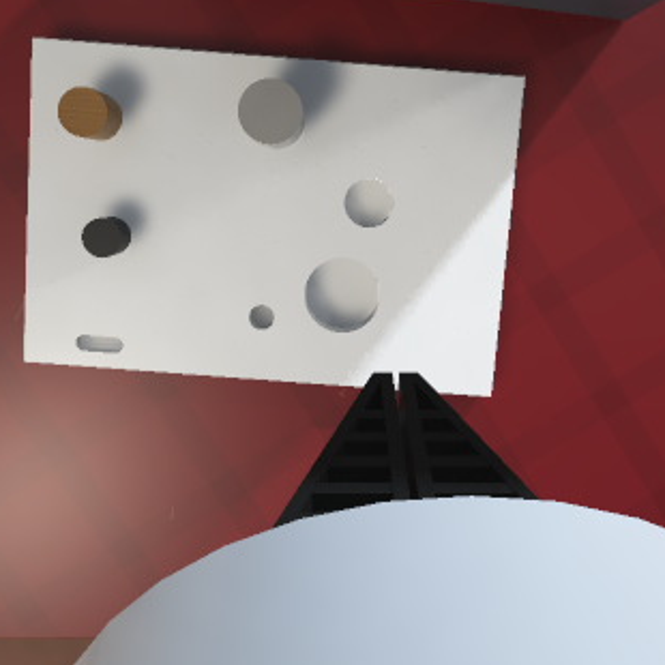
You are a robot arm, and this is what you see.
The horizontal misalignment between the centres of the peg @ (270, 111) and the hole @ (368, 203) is 4 cm.
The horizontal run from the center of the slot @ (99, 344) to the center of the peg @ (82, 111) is 8 cm.
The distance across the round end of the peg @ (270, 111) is 2 cm.
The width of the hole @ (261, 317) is 1 cm.
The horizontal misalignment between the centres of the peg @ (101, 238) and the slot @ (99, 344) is 4 cm.
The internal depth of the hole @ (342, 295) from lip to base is 1 cm.
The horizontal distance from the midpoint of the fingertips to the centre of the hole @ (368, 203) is 3 cm.
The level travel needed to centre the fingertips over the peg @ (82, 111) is 11 cm.
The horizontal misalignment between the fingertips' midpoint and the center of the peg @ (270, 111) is 7 cm.
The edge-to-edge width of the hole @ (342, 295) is 3 cm.
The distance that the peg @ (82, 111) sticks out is 2 cm.
